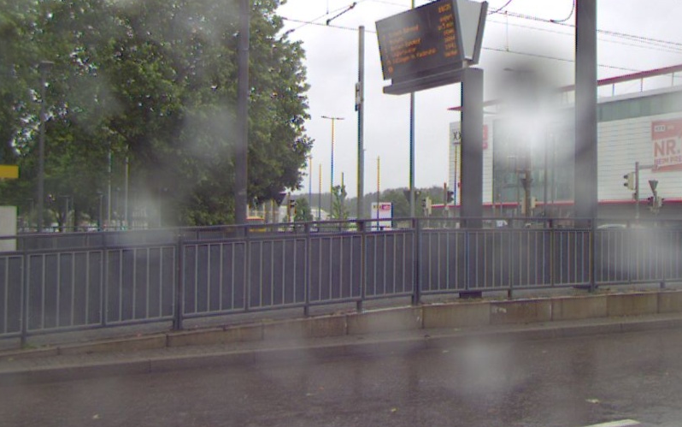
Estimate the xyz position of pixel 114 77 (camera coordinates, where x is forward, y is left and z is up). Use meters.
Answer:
(37.63, 10.16, 5.85)

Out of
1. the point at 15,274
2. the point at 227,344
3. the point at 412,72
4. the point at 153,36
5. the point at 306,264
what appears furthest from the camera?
the point at 153,36

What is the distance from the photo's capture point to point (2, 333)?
24.5 feet

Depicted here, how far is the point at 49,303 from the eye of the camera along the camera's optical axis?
298 inches

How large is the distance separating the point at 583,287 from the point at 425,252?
2546 millimetres

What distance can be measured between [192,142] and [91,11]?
24.2ft

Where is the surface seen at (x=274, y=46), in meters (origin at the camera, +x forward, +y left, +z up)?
(40.70, 3.21, 7.75)

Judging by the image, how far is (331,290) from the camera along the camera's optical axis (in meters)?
9.09

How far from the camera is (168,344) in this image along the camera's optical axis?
310 inches

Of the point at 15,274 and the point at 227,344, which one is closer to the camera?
the point at 15,274

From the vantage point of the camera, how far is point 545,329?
986 cm

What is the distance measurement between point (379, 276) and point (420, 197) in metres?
34.3

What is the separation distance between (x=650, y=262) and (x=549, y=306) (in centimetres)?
209

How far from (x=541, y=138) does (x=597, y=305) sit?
17.4 metres

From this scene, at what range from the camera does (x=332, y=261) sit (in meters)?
9.14

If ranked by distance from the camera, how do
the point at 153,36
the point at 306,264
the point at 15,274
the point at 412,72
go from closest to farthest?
the point at 15,274, the point at 306,264, the point at 412,72, the point at 153,36

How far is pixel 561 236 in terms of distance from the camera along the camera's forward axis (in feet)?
35.7

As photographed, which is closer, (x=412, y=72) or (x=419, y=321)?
(x=419, y=321)

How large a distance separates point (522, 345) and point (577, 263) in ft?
5.71

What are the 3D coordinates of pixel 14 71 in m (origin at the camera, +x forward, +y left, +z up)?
(31.58, 12.22, 5.12)

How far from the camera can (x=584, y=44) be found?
11618 mm

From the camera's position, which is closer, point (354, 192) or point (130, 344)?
point (130, 344)

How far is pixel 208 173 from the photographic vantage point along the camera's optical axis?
38.1 metres
